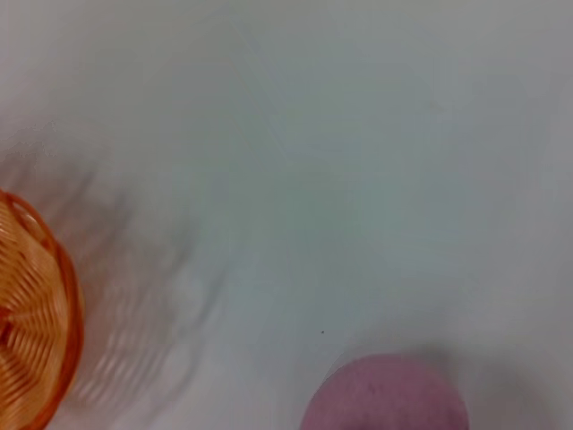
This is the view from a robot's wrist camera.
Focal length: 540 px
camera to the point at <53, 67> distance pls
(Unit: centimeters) I'd estimate 27.7 cm.
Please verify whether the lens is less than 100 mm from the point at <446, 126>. no
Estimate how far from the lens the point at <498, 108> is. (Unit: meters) Roughly 0.232 m.
